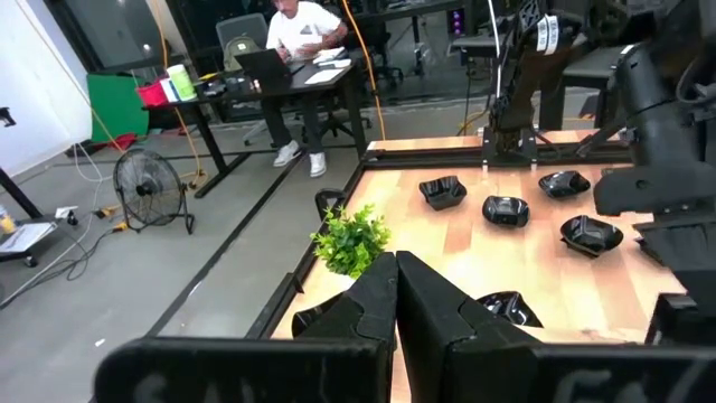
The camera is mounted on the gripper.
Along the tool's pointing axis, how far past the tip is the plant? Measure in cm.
39.7 cm
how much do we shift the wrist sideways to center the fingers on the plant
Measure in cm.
left 2.6 cm
